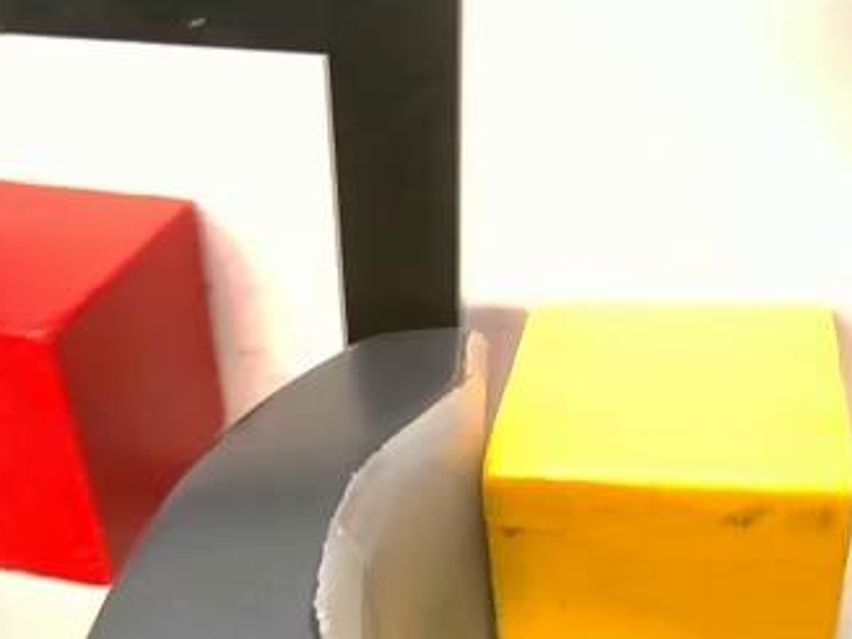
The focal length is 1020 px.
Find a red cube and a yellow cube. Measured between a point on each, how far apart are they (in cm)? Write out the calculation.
Red cube: pixel (1, 367), depth ≈ 11.8 cm
Yellow cube: pixel (671, 445), depth ≈ 11.2 cm
Gap in the image plane ≈ 7.8 cm
Depth gap = 11.8 - 11.2 = 0.6 cm
Total distance = √(gap in the image plane² + depth gap²) = √(7.8² + 0.6²) = 7.8 cm
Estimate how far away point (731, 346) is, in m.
0.129
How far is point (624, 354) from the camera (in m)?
0.129
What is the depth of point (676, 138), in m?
0.127
